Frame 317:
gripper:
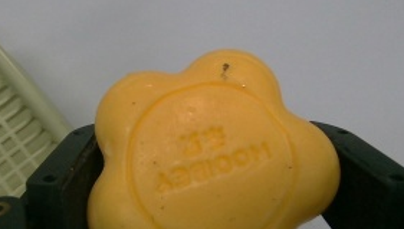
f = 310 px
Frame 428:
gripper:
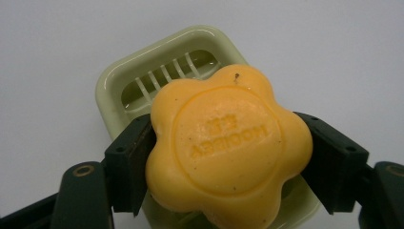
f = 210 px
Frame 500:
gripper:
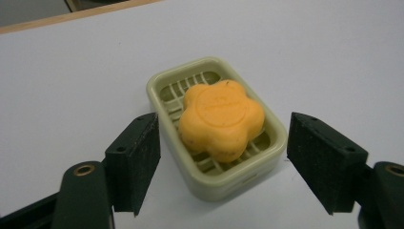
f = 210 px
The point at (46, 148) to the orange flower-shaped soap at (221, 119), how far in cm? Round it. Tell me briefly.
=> It comes to 16 centimetres.
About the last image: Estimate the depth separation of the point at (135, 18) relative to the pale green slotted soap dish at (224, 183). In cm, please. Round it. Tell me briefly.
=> 17 centimetres behind.
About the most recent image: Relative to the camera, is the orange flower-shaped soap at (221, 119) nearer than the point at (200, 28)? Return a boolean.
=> True
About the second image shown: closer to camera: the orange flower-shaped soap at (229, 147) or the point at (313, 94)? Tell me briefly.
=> The orange flower-shaped soap at (229, 147) is nearer the lens.
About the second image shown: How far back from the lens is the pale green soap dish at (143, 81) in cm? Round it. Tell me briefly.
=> Roughly 13 centimetres.
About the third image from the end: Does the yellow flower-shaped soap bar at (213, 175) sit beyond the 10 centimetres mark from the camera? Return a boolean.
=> False
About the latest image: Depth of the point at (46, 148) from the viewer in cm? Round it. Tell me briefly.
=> Roughly 19 centimetres.
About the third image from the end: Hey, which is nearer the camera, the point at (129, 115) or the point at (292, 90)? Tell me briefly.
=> Going with the point at (129, 115).
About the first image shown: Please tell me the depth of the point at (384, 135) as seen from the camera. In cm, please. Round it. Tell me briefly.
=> Somewhere near 20 centimetres.
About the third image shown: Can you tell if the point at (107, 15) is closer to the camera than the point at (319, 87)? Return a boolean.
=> False
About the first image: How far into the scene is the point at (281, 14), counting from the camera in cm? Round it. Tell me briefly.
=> Its depth is about 23 centimetres.
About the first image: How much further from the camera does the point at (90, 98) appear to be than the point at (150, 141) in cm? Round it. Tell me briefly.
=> 12 centimetres farther.
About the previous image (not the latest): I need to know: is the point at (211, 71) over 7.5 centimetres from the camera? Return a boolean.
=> True
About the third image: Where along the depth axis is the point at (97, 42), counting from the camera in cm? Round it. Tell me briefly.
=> Looks like 28 centimetres.
